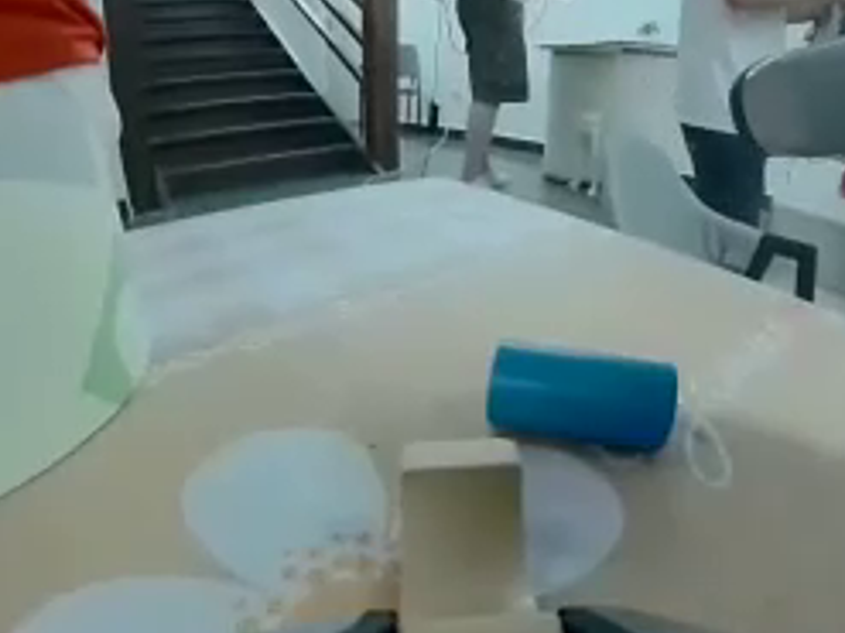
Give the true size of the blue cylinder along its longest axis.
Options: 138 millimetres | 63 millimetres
63 millimetres
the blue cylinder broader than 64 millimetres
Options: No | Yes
No
